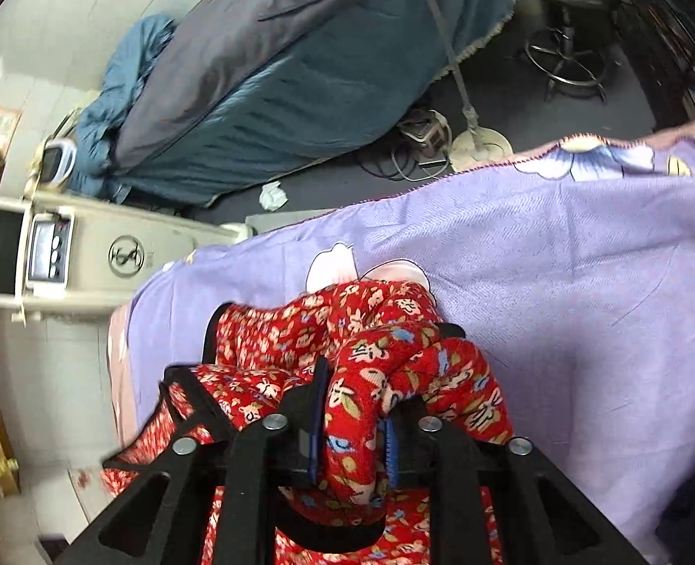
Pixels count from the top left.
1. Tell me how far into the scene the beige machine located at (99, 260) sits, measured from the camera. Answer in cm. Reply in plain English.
The z-distance from the camera to the beige machine located at (99, 260) is 73.5 centimeters.
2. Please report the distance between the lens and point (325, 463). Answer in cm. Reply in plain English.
Relative to the camera, point (325, 463) sits at a depth of 7.4 centimeters.
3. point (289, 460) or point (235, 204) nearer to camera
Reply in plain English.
Between point (289, 460) and point (235, 204), the one that comes first in depth is point (289, 460).
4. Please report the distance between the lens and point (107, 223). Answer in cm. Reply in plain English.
Relative to the camera, point (107, 223) sits at a depth of 74.6 centimeters.
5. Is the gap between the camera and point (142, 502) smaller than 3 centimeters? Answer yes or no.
no
